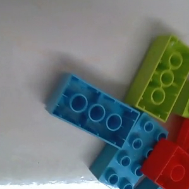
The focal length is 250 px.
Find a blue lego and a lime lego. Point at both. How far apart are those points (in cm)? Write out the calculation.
Blue lego: at (93, 111), depth ~ 18.4 cm
Lime lego: at (162, 76), depth ~ 20.1 cm
Gap across the image ~ 6.3 cm
Depth gap = 20.1 - 18.4 = 1.7 cm
Total distance = sqrt(gap across the image**2 + depth gap**2) = sqrt(6.3**2 + 1.7**2) = 6.5 cm
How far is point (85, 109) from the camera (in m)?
0.179
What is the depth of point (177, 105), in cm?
21.5
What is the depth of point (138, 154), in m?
0.195
